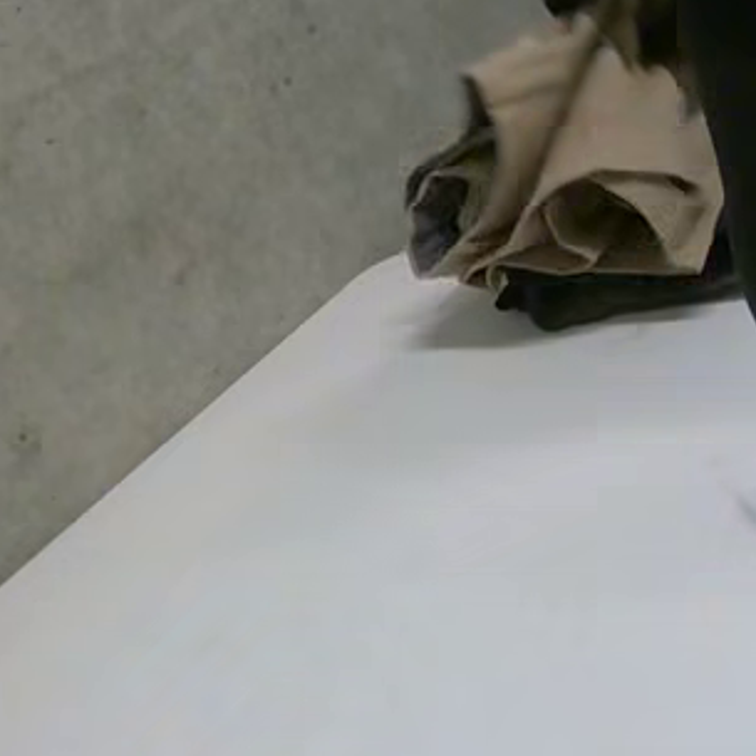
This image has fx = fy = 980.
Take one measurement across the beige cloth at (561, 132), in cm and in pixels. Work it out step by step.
Physical size ≈ 16.6 cm
Edge pixels: (556, 25), (568, 273)
Apparent size = √((568 - 556)² + (273 - 25)²) = 248 px
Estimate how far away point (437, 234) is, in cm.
70.7
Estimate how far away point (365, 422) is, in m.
0.662
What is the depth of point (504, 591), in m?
0.430
